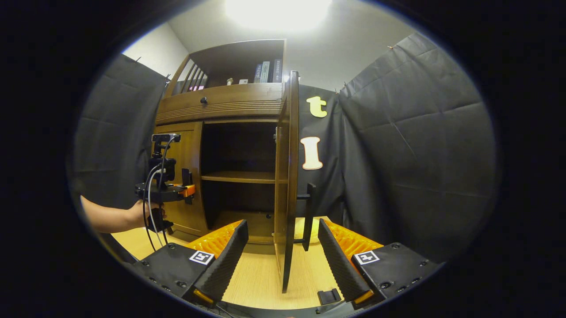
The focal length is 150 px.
From the camera, the point at (x=350, y=126) is more distant than the point at (x=168, y=213) by 62.8 centimetres.
Seen from the camera, the cabinet at (x=221, y=104) lies at a depth of 43.3 centimetres.
Looking at the point at (x=272, y=159) and the point at (x=212, y=248), the one further back is the point at (x=272, y=159).
The distance from the point at (x=192, y=134) to the cabinet at (x=221, y=104) is 16.8 centimetres.
